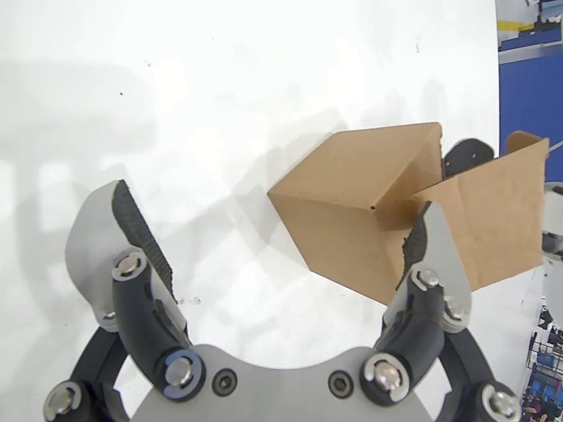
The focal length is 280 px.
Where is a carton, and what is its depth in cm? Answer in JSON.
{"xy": [348, 210], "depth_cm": 13.1}
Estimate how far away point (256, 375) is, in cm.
6.0
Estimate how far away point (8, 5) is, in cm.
9.7
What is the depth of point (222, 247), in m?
0.166
